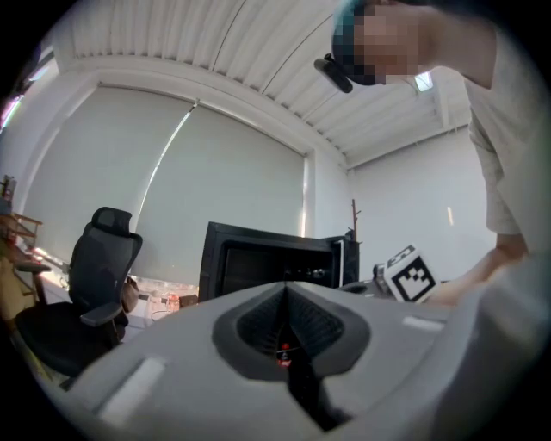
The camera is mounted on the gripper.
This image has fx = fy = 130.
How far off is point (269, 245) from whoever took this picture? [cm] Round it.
about 30cm
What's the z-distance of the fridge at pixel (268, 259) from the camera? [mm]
about 594mm
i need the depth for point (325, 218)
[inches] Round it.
about 67in
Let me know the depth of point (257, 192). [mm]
about 1426mm
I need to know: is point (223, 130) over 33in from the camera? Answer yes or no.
yes
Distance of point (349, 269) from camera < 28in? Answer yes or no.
yes
